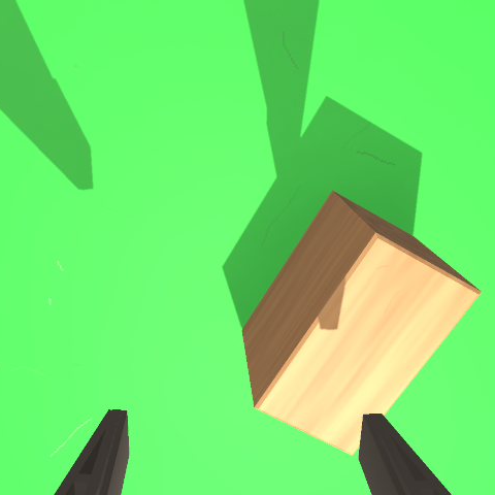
Input: What distance along the pointing axis separates the jaws from the block? Answer in cm. A rough figure will do.
Output: 4 cm
Input: How far does the block sit to either side of the jaws? Answer in cm. A rough figure will do.
Output: 4 cm right
Input: Estimate how much forward motion is left before the fingertips come level with the spot at (343, 278). Answer in cm. A rough figure will do.
Output: 4 cm
Input: How deep is the spot at (164, 18) relative to the fingertips, in the gripper's pointing direction? Answer in cm. A rough figure will do.
Output: 10 cm
Input: I'm aiming for the spot at (164, 18): left or right from here?
Output: left
